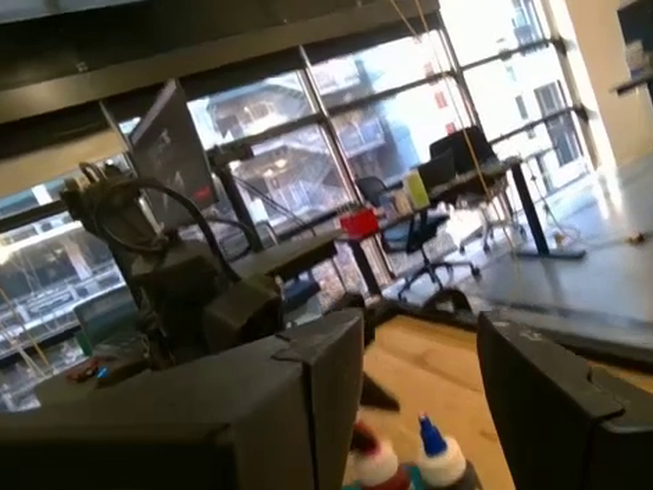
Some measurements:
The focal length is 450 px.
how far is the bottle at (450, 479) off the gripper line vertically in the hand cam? down: 6.5 in
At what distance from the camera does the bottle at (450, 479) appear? 10.5 in
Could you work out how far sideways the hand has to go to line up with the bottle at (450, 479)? right: 1.1 in
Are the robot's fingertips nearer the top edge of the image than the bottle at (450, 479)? yes
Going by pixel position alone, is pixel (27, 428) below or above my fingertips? below
